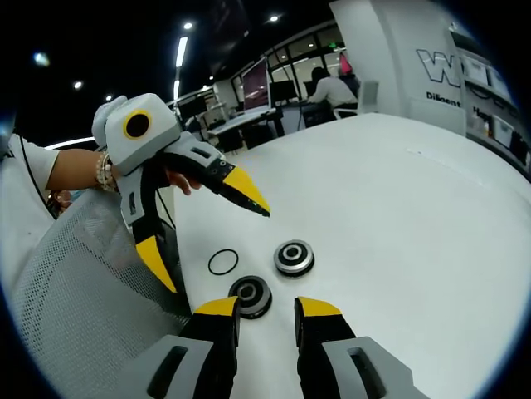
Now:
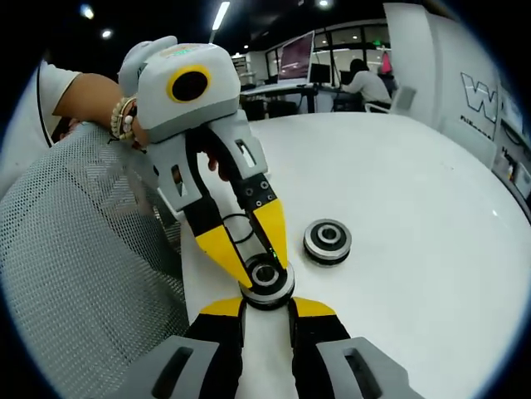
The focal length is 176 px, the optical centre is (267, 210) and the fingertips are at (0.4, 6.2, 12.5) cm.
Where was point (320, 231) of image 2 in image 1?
[285, 252]
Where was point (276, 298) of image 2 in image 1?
[256, 309]
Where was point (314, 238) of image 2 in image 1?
[281, 259]
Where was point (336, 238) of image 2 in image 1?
[298, 255]
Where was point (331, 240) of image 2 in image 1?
[295, 257]
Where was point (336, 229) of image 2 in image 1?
[298, 247]
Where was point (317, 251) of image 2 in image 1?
[285, 268]
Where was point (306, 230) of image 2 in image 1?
[275, 253]
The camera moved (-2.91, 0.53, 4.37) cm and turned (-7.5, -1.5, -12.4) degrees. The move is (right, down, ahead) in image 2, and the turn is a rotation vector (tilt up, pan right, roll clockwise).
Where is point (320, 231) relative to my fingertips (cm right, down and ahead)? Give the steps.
Same point in image 1: (285, 252)
Lens distortion: small
Corrected for the turn = (285, 252) rotated by (7.5, 1.5, 12.4) degrees = (282, 232)
Disparity in x = 282 − 320 = -38 px
Pixels from centre = 282 − 267 = 15 px
Depth = (focal length × move right − pixels from centre × move ahead) ÷ disparity = (176 × (-2.91) − 15 × 4.37) ÷ (-38) = (-512.16 − 65.55) ÷ (-38) = -577.71 ÷ (-38) = 15.2 cm
Right of the camera = (x − centre x) × depth ÷ focal length = (320 − 267) × 15.2 ÷ 176 = 4.6 cm
Down from the camera = (y − centre y) × depth ÷ focal length = (231 − 210) × 15.2 ÷ 176 = 1.8 cm
Offset = (right, down, depth) − fingertips = (4.6, 1.8, 15.2) − (0.4, 6.2, 12.5) = (4.2, -4.4, 2.7) cm
Between the fingers? no
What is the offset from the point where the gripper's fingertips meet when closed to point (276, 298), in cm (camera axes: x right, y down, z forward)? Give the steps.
Same point in image 1: (256, 309)
Lens distortion: too large to triangulate
Depth by eye ≈ 11.0 cm
Right of the camera ≈ 0.6 cm
Down from the camera ≈ 6.0 cm
Offset = (right, down, depth) − fingertips = (0.6, 6.0, 11.0) − (0.4, 6.2, 12.5) = (0.2, -0.2, -1.5) cm
Between the fingers? yes
